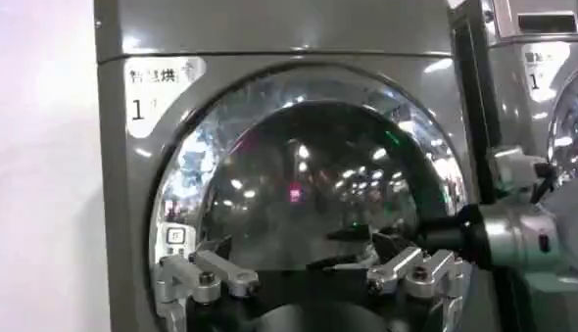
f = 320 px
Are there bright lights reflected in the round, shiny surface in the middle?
Yes, many bright spots of light are reflected in it.
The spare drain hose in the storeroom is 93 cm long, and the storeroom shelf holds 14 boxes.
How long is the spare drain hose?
The spare drain hose is 93 cm long.
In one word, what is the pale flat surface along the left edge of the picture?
Wall
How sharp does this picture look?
Somewhat blurry and grainy
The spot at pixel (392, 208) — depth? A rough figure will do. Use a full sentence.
The picture puts the spot at pixel (392, 208) at a depth of 61 centimetres.
